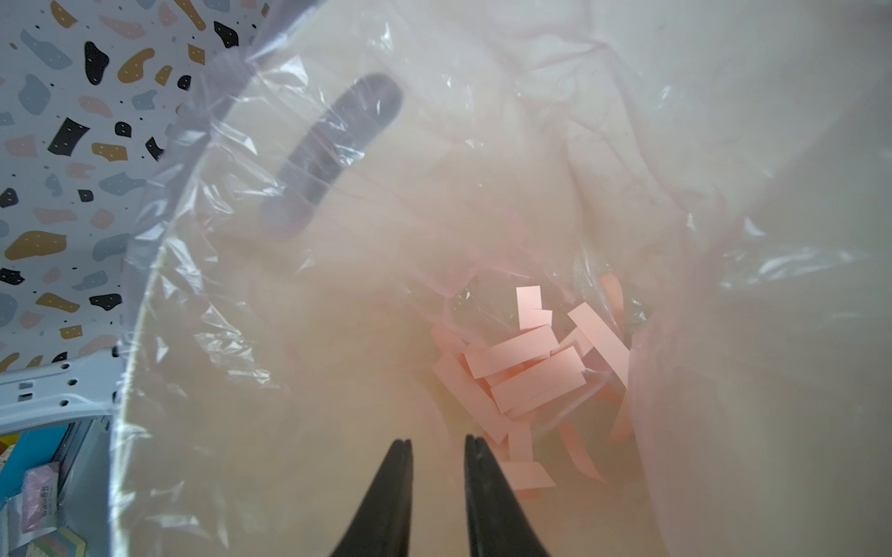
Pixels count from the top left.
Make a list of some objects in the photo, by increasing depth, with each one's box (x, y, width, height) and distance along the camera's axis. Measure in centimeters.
1. pink paper strip: [500, 461, 56, 30], 22.8 cm
2. pink paper strip: [433, 354, 80, 89], 24.1 cm
3. pink paper strip: [508, 419, 25, 42], 24.3 cm
4. pink paper strip: [506, 373, 80, 46], 25.0 cm
5. pink paper strip: [557, 421, 49, 62], 25.1 cm
6. pink paper strip: [568, 302, 61, 85], 25.1 cm
7. pink paper strip: [492, 349, 93, 64], 25.2 cm
8. pink paper strip: [555, 327, 38, 30], 25.7 cm
9. pink paper strip: [464, 326, 94, 52], 25.7 cm
10. pink paper strip: [517, 285, 25, 25], 25.9 cm
11. pink paper strip: [518, 308, 34, 22], 26.0 cm
12. pink paper strip: [600, 272, 24, 66], 27.4 cm

